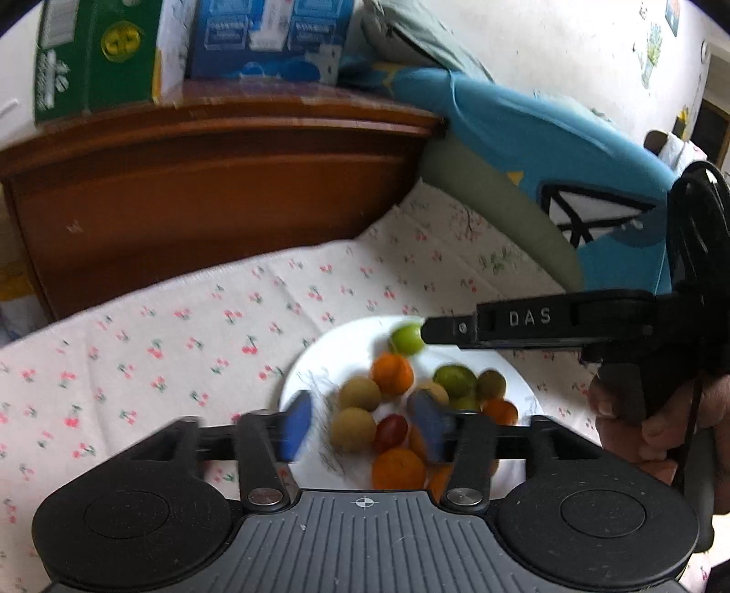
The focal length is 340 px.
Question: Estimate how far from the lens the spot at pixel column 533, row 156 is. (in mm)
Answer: 270mm.

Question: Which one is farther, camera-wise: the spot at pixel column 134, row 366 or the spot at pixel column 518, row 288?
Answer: The spot at pixel column 518, row 288.

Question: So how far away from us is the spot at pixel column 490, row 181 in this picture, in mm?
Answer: 322mm.

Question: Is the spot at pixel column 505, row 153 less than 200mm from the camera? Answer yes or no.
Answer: No.

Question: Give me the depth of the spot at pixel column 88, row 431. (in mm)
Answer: 166mm.

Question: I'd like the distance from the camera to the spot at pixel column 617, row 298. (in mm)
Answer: 113mm.

